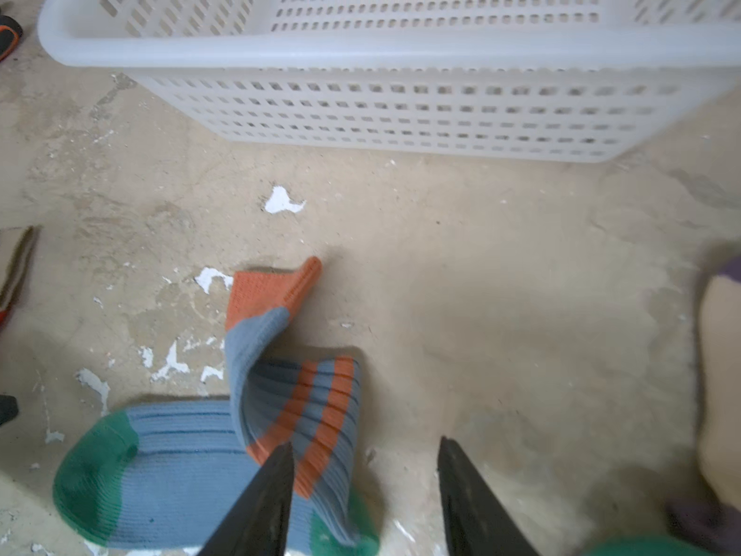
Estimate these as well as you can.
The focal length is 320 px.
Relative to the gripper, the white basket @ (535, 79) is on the right.
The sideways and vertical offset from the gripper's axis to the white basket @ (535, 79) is 2.7 in right and 3.9 in up.
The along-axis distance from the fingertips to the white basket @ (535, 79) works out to 3.3 in.
